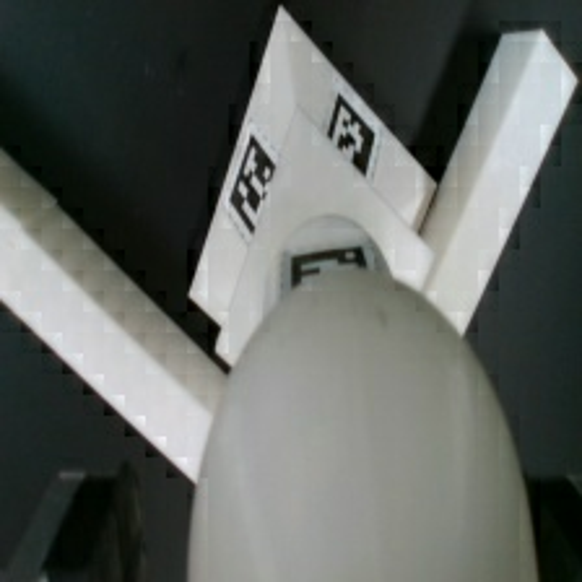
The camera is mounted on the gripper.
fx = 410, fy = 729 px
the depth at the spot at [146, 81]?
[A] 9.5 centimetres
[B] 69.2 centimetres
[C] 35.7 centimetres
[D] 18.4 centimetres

D

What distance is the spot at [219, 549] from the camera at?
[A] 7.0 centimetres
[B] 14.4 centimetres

A

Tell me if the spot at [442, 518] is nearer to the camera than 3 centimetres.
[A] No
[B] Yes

A

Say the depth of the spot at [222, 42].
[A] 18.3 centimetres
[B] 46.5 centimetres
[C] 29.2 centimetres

A

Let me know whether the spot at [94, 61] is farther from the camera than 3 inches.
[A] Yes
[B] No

A

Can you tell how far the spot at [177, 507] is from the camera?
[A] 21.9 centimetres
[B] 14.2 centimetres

A

